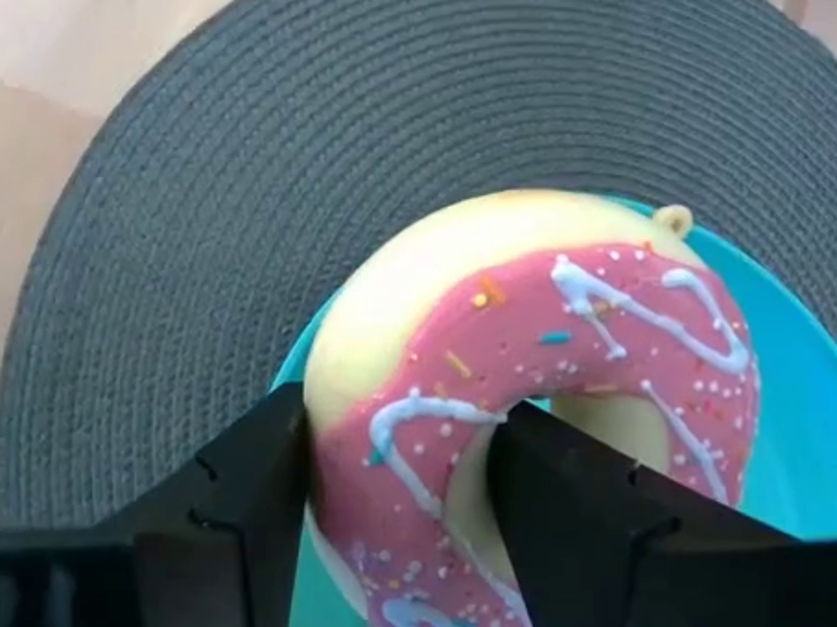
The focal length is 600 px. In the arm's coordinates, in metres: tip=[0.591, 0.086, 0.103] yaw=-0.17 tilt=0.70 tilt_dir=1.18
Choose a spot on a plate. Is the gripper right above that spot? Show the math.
Plate: pixel (834, 414)
Where the gripper would land: (403, 412)
Offset right in the picture ≈ 0.157 m
Offset up in the picture ≈ 0.011 m
Picture right, in the arm's axes = (cos(yaw), sin(yaw)) = (cos(-0.17), sin(-0.17)) = (0.986, -0.169)
Picture up, in the arm's axes = (-sin(yaw), cos(yaw)) = (0.169, 0.986)
Move = offset right × picture right + offset up × picture up = 0.157 × (0.986, -0.169) + 0.011 × (0.169, 0.986) = (0.157, -0.016) m
Target = tip + move = (0.591, 0.086) + (0.157, -0.016) = (0.748, 0.070) m
Length of the move = √(0.157² + (-0.016)²) = 0.158 m
Lined up (within 0.02 m)? 0.158 ≥ 0.02, so no
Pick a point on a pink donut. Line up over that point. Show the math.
Pink donut: pixel (563, 386)
Where the gripper would land: (403, 412)
Offset right in the picture ≈ 0.018 m
Offset up in the picture ≈ 0.000 m
Picture right, in the arm's axes = (cos(yaw), sin(yaw)) = (cos(-0.17), sin(-0.17)) = (0.986, -0.169)
Picture up, in the arm's axes = (-sin(yaw), cos(yaw)) = (0.169, 0.986)
Move = offset right × picture right + offset up × picture up = 0.018 × (0.986, -0.169) + 0.000 × (0.169, 0.986) = (0.018, -0.003) m
Target = tip + move = (0.591, 0.086) + (0.018, -0.003) = (0.609, 0.083) m
Length of the move = √(0.018² + (-0.003)²) = 0.018 m
Lined up before moving (within 0.02 m)? 0.018 < 0.02, so yes
